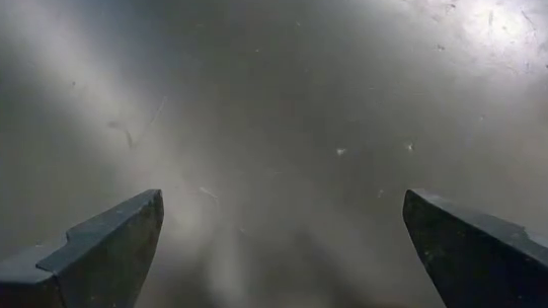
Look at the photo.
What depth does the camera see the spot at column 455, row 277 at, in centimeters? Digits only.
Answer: 8.6
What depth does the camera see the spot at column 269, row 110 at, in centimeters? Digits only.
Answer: 21.6
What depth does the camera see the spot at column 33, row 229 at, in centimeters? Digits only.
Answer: 18.5
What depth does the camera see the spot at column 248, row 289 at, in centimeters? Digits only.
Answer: 18.4
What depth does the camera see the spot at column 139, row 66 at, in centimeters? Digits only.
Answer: 21.9
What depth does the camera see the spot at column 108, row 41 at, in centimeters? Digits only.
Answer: 22.3
